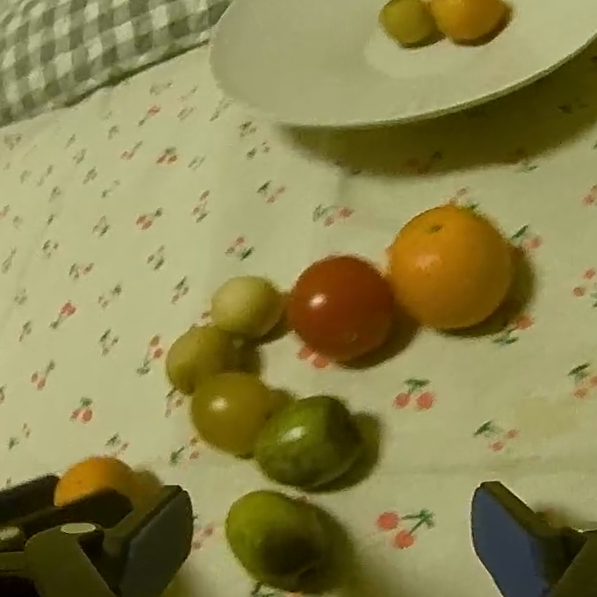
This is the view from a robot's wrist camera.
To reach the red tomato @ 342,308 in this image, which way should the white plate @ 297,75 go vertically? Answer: down
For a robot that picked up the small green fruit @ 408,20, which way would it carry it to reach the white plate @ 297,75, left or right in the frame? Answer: left
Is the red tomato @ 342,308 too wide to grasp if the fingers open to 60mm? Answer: no
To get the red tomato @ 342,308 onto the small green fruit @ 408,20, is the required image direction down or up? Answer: up
